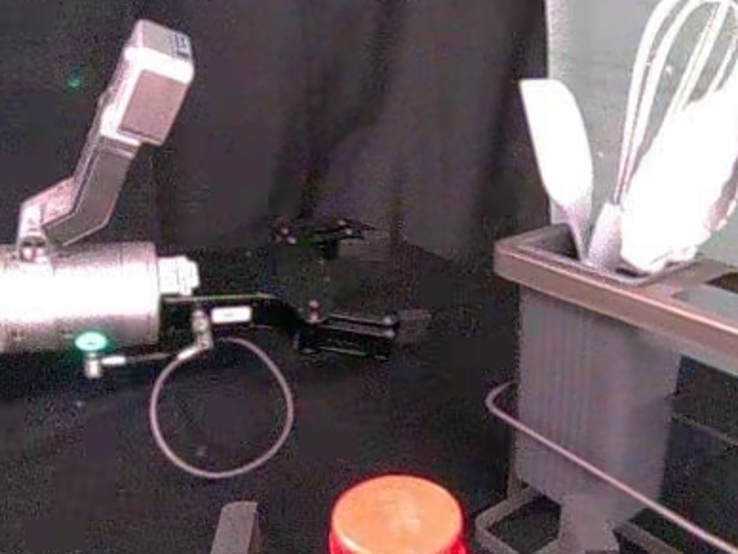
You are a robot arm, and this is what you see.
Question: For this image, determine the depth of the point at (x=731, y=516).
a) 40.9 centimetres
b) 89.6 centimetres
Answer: a) 40.9 centimetres

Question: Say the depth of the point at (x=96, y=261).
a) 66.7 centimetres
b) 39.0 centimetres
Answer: b) 39.0 centimetres

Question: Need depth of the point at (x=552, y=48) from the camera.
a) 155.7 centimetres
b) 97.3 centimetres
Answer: b) 97.3 centimetres

